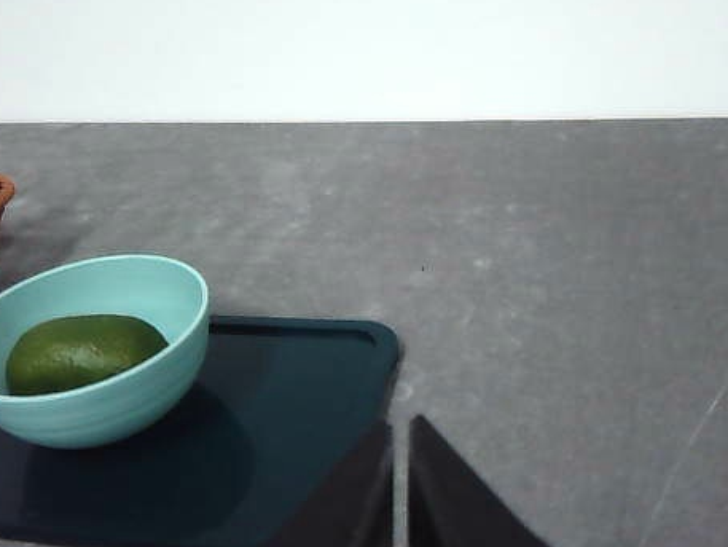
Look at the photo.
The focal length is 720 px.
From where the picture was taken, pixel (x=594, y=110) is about 691 millimetres away.
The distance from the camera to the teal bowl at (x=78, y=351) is 345 millimetres.
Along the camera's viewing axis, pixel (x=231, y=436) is 360 millimetres out.
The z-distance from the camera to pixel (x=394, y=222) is 546 millimetres.
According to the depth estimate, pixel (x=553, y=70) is 679 millimetres from the camera.
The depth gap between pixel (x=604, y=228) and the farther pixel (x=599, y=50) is 155 millimetres.
